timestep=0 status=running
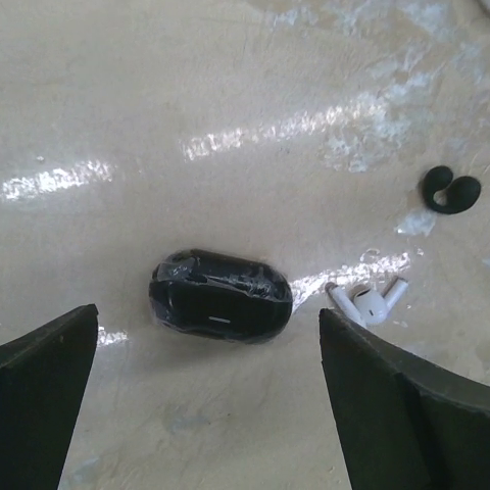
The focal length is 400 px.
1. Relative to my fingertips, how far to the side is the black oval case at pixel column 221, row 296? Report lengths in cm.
right 0.5 centimetres
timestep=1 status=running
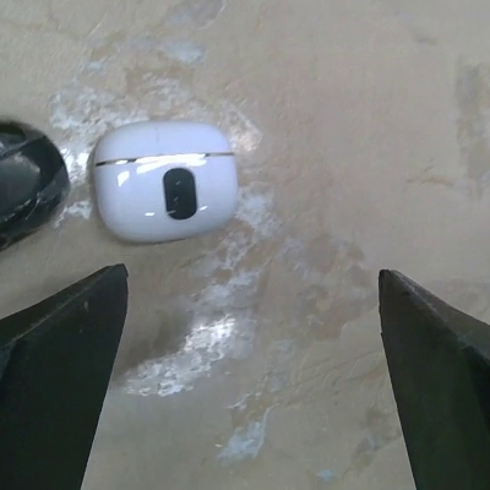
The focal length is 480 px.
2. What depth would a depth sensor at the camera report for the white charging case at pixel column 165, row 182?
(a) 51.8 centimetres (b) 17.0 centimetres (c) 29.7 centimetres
(b)
